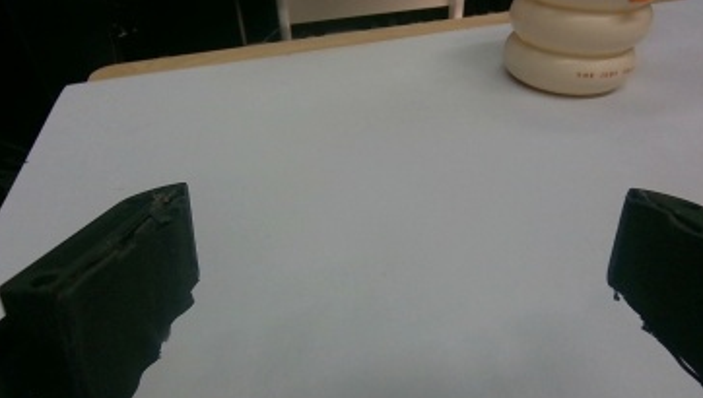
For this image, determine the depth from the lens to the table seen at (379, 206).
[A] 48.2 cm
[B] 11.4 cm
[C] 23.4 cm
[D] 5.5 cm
[C] 23.4 cm

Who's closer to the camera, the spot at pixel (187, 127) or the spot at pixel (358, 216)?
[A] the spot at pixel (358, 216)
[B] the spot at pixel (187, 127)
[A] the spot at pixel (358, 216)

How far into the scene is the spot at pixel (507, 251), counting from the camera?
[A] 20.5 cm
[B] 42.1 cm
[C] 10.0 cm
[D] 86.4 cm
[A] 20.5 cm

